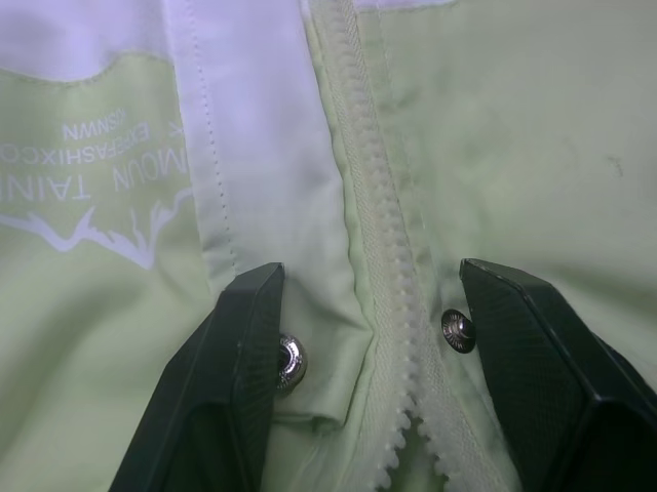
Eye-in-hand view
From the look of it, the pale zipper at column 375, row 236 is 0.10 m from the camera.
The scene depth at the spot at column 249, row 246 is 0.10 m.
The distance of the spot at column 70, row 234 from the pale zipper at column 375, row 236 is about 0.08 m.
Between the spot at column 554, row 190 and the spot at column 127, row 251, the distance is 0.11 m.
A straight line from the spot at column 249, row 246 to the spot at column 369, row 241 would be 0.03 m long.
The camera is separated from the spot at column 571, row 145 by 0.11 m.
